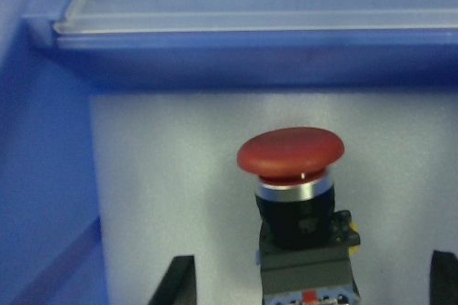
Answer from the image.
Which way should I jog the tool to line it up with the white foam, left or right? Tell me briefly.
Right!
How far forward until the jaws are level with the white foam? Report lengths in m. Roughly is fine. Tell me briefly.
About 0.02m.
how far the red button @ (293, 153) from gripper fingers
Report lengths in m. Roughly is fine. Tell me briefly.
Looks like 0.05m.
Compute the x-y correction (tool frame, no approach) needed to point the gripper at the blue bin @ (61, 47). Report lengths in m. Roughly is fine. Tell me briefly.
That's 0.08m left and 0.08m up.
